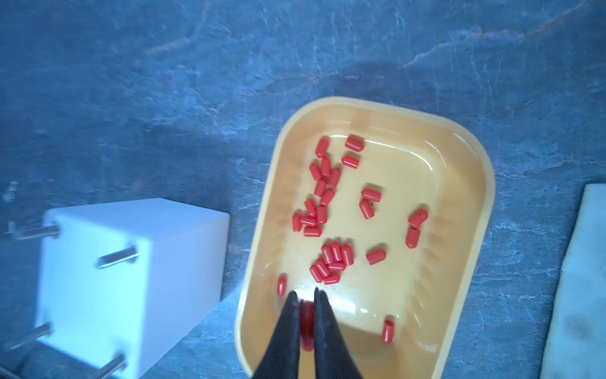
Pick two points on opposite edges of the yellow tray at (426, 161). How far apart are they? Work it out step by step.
True span ≈ 16.6 cm
Edges: (256, 226), (472, 273)
Apparent span = √((472 - 256)² + (273 - 226)²) = 221 px
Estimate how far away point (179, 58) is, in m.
0.277
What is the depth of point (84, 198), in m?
0.316
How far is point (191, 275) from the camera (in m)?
0.209
